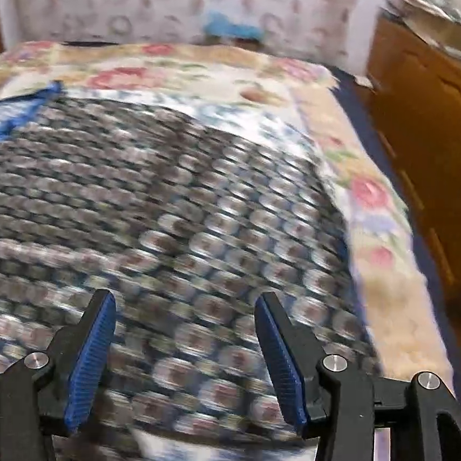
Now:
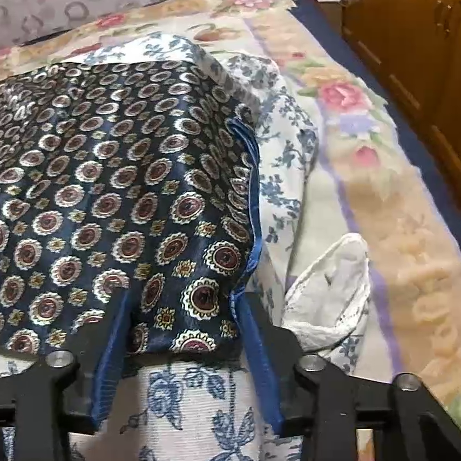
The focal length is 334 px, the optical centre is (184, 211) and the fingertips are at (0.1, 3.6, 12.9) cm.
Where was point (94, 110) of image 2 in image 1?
[232, 190]
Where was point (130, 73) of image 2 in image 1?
[256, 155]
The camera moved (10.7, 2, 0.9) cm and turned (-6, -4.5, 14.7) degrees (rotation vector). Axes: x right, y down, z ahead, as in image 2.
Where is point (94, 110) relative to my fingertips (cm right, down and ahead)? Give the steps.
Match in image 1: (232, 190)
Lens distortion: small
Without the rotation = (232, 190) rotated by (6, 4.5, -14.7) degrees = (248, 139)
Shift in x = 248 − 94 = 154 px
Pixels from centre = 248 − 184 = 64 px
Depth = (focal length × move right − pixels from centre × move ahead) / shift = (334 × 10.7 − 64 × 0.9) / 154 = (3573.8 − 57.6) / 154 = 3516.2 / 154 = 22.8 cm
Right of the camera ≈ -6.5 cm
Down from the camera ≈ -7.3 cm
From the fingertips = (right, down, depth) − fingertips = (-6.5, -7.3, 22.8) − (0.1, 3.6, 12.9) = (-6.6, -10.9, 9.9) cm
Would closing now pinch that exact spot? no
